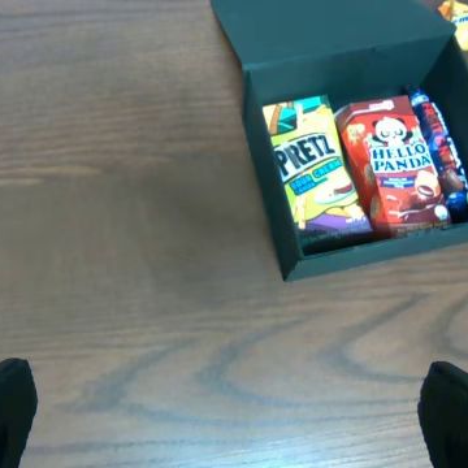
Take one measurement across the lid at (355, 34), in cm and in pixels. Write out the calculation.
True size ≈ 20.9 cm
Edges: (226, 34), (453, 34)
Size in pixels = 453 - 226 = 227 px
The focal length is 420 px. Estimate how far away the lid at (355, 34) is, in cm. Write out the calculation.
Distance = focal length · true size / size in pixels = 420 · 20.9 / 227 = 38.7 cm
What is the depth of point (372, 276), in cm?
39.6
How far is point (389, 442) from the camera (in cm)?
35.3
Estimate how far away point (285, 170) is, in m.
0.393
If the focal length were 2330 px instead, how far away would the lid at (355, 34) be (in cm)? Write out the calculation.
Distance = focal length · true size / size in pixels = 2330 · 20.9 / 227 = 214.5 cm
